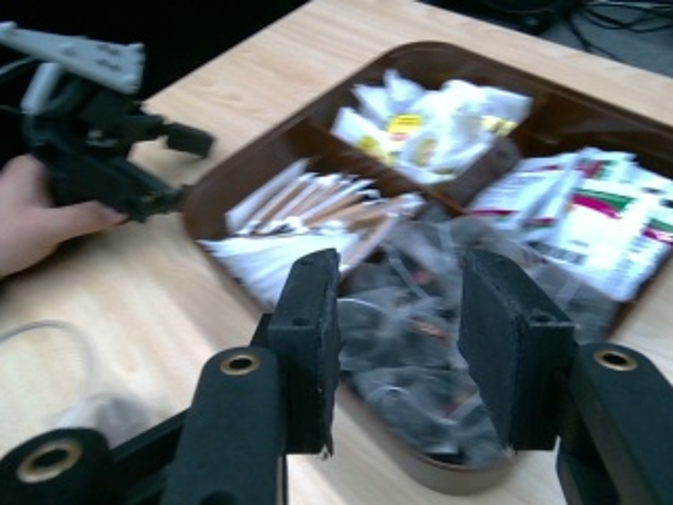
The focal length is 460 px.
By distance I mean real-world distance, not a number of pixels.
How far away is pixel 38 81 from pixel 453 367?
30.0 cm

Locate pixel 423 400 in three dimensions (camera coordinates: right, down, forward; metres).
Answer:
(0.041, 0.070, 0.213)

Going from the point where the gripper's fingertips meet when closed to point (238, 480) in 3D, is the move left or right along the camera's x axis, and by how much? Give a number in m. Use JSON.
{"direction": "left", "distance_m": 0.026}

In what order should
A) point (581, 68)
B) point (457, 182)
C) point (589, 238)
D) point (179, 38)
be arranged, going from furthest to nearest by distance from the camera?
point (179, 38)
point (581, 68)
point (457, 182)
point (589, 238)

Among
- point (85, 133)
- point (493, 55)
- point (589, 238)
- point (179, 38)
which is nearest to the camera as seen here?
point (589, 238)

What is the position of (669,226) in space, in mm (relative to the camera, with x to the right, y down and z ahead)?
(187, -15, 245)

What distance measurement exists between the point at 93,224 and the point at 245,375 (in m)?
0.318

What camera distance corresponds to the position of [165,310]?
330 mm

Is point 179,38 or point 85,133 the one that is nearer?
point 85,133

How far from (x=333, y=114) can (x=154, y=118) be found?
6.04 inches

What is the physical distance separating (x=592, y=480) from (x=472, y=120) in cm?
29.2

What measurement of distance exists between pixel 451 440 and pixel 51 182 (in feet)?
1.062

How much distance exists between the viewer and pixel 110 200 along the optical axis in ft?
1.045

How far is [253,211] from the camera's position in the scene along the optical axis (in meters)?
0.322

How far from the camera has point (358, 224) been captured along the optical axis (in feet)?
0.910

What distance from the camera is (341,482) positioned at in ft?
0.790

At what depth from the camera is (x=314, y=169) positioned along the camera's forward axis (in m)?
0.360

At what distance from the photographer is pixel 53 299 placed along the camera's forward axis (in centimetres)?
35.3

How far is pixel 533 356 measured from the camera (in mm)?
70

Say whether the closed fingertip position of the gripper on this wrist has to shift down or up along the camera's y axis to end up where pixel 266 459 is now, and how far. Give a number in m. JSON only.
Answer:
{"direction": "down", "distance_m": 0.017}

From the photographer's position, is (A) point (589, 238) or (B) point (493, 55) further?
(B) point (493, 55)

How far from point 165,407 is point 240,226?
124 millimetres

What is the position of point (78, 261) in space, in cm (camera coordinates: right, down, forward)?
(-20.3, 0.7, 37.2)

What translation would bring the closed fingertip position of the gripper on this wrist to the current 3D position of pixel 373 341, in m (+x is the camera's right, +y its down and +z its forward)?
(0.005, 0.041, 0.133)

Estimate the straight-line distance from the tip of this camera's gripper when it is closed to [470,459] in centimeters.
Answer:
13.2

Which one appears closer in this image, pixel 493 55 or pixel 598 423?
pixel 598 423

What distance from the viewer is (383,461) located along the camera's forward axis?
0.244 metres
